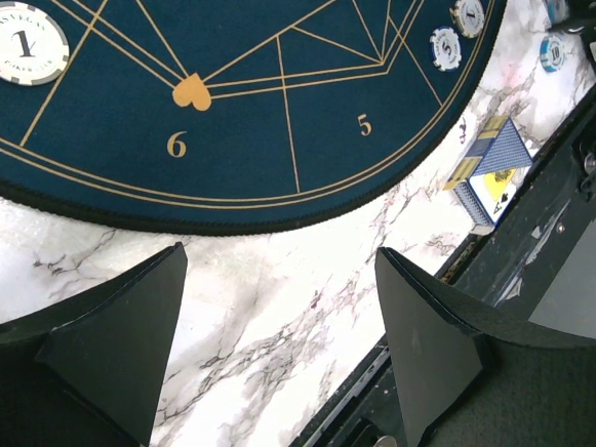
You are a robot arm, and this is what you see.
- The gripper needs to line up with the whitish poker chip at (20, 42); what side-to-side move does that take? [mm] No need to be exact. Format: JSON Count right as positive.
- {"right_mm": -132}
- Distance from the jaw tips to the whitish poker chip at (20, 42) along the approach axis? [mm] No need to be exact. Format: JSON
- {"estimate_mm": 109}
